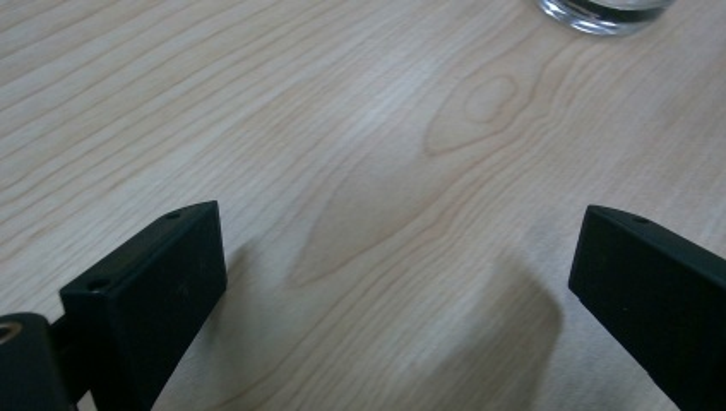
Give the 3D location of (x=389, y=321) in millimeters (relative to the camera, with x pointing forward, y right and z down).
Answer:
(98, 7, 30)

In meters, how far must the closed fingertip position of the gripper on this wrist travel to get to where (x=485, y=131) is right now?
0.045

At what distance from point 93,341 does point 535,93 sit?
0.138 metres

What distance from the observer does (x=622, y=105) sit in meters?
0.128

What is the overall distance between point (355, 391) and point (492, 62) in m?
0.116

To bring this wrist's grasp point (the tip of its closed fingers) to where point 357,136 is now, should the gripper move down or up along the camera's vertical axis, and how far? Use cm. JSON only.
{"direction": "up", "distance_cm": 3.0}

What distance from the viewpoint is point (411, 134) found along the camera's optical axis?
0.120 m

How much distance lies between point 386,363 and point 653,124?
120 millimetres

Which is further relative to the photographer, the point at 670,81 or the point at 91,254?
the point at 670,81

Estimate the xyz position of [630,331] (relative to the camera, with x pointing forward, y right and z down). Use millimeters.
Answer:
(73, 53, 25)

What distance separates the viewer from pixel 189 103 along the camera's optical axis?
12.0 cm

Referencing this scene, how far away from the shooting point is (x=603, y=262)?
79mm

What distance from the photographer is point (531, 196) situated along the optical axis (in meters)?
0.113

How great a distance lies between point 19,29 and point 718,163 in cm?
24.0

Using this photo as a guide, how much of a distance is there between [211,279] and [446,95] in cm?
9.3

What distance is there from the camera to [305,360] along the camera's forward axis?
0.093 m

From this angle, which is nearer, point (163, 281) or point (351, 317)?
point (163, 281)

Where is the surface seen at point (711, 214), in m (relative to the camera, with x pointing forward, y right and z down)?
(0.114, 0.108, 0.003)

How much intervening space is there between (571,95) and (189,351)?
0.143 metres

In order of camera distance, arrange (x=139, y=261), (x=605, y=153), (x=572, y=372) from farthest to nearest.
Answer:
1. (x=605, y=153)
2. (x=572, y=372)
3. (x=139, y=261)

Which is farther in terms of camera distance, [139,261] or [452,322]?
[452,322]

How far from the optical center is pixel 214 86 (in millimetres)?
123

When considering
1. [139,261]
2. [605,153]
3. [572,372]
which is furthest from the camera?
[605,153]

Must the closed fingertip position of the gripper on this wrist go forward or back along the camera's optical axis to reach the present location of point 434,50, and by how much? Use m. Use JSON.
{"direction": "forward", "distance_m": 0.020}

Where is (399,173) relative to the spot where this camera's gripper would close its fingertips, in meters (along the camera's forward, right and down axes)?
(0.001, 0.002, -0.017)

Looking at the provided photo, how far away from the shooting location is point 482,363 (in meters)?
0.095

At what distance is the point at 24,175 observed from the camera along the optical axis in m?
0.108
